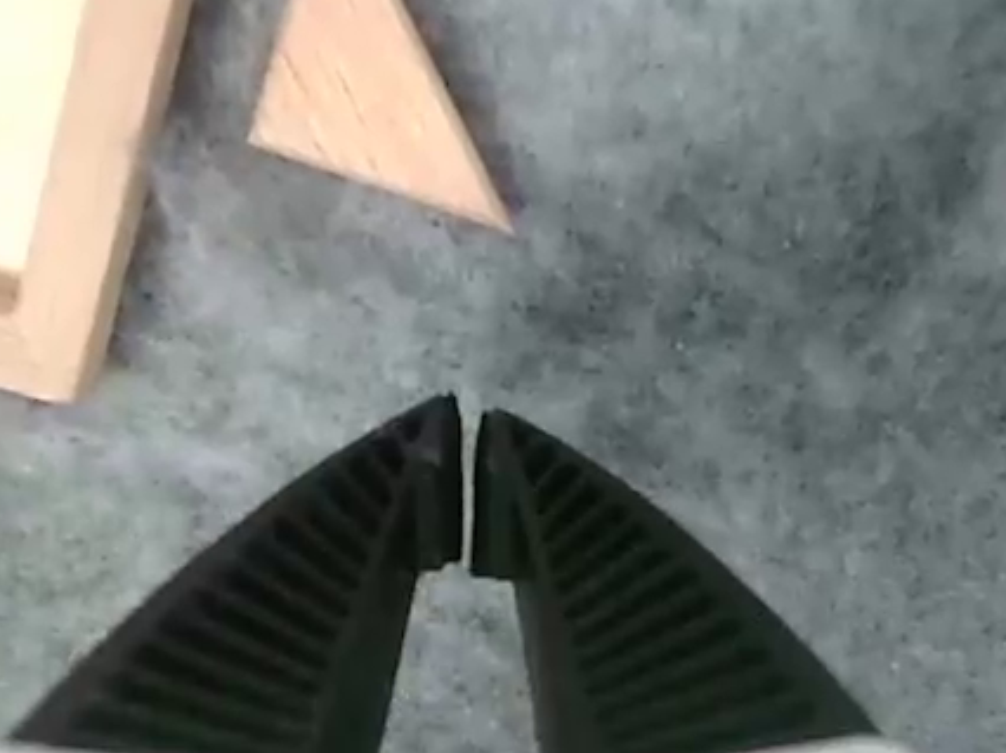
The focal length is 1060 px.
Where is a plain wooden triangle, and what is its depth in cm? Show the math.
Position in the image: (367, 76)
Endpoints: (250, 132), (424, 47)
Span in the image = sqrt((424 - 250)**2 + (132 - 47)**2) = 194 px
Real span ~ 2.4 cm
Depth = focal length * real span / span in the image = 1060 * 2.4 / 194 = 13.1 cm
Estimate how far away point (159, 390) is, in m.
0.142
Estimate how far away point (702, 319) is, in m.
0.143
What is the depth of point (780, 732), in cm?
8.2
